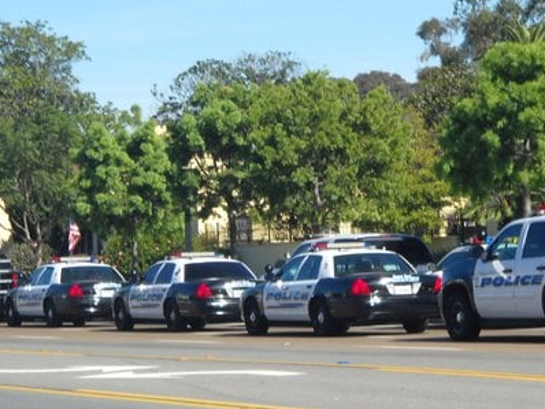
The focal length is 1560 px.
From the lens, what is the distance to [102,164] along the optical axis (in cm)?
6081

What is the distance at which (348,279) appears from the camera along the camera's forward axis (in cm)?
2776

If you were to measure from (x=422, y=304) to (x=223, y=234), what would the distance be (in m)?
37.9

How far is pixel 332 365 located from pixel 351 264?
28.6 ft

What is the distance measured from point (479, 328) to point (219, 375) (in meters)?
7.08

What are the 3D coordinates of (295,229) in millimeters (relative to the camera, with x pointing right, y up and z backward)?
(817, -891, -56505)

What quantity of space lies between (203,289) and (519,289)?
11.3 meters

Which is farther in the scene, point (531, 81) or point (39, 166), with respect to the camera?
point (39, 166)

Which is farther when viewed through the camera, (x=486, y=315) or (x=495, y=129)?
(x=495, y=129)

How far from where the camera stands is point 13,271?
150ft

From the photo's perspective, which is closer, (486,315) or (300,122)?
(486,315)

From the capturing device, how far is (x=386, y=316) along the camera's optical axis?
27.4 m

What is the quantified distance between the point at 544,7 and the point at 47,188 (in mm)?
25985

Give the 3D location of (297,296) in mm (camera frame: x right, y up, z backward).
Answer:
(470, -1702, -28988)

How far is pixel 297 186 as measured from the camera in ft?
165

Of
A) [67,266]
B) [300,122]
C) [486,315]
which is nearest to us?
[486,315]

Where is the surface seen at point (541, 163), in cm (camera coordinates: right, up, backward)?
(757, 116, -4374)

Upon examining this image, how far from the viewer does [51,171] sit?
71.8 metres

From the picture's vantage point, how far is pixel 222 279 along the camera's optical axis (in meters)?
33.6

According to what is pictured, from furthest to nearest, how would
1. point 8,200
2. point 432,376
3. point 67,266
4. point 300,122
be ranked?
point 8,200
point 300,122
point 67,266
point 432,376

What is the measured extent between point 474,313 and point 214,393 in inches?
342

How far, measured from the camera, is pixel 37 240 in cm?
7390

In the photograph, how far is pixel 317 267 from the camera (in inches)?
1134
